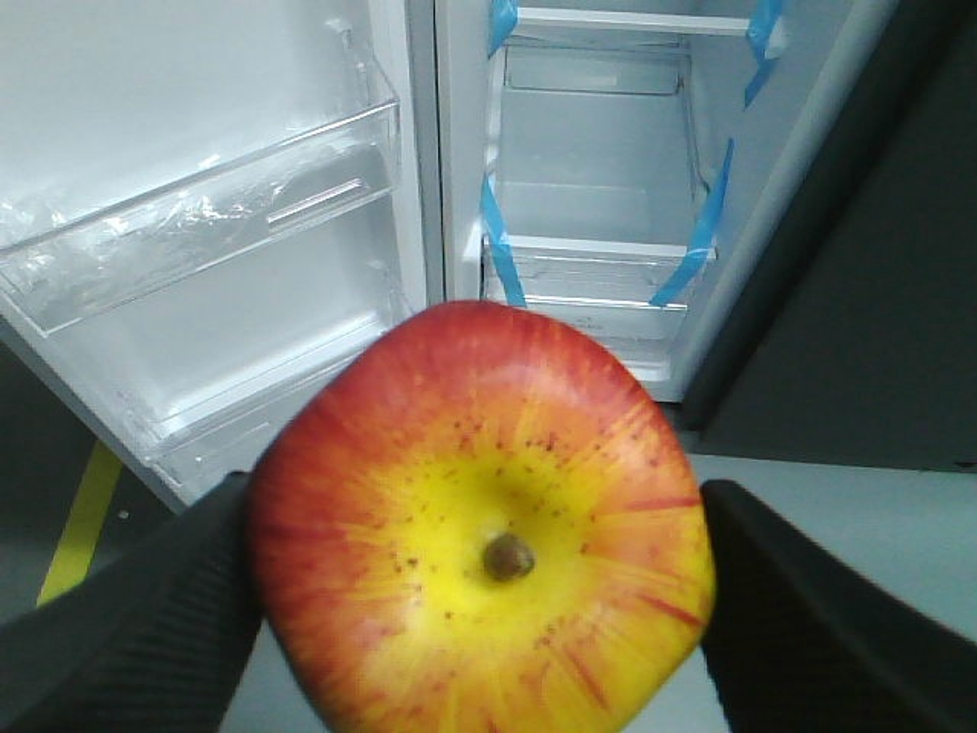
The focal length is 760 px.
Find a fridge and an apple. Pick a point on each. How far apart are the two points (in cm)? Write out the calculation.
Fridge: at (246, 184), depth ≈ 50.2 cm
Apple: at (477, 523), depth ≈ 10.3 cm
Gap across the image ≈ 20.4 cm
Depth gap = 50.2 - 10.3 = 39.9 cm
Total distance = √(gap across the image² + depth gap²) = √(20.4² + 39.9²) = 44.8 cm
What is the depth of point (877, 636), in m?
0.076
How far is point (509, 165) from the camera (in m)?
1.282
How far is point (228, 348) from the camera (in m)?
0.742
